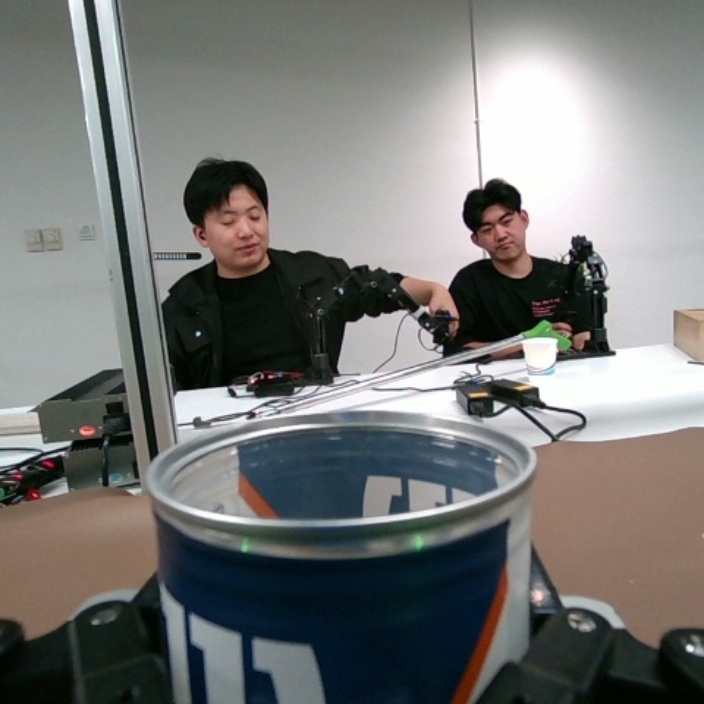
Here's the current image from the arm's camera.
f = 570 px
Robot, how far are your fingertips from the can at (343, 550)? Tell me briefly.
Right now, the can at (343, 550) is 7.6 cm from the gripper tips.

